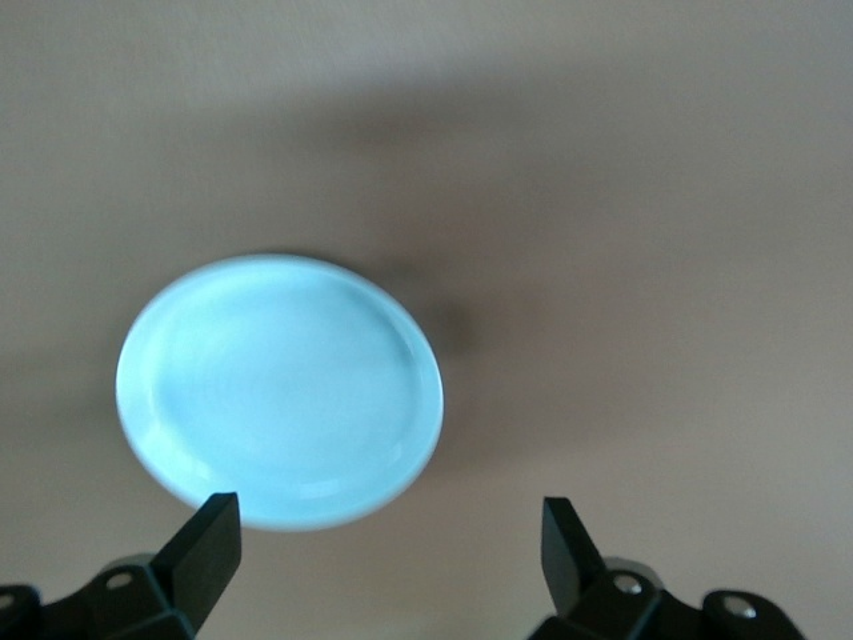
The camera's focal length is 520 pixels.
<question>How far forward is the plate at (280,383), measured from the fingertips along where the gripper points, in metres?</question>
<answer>0.147 metres</answer>
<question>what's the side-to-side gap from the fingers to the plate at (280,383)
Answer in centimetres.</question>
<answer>left by 7.7 centimetres</answer>
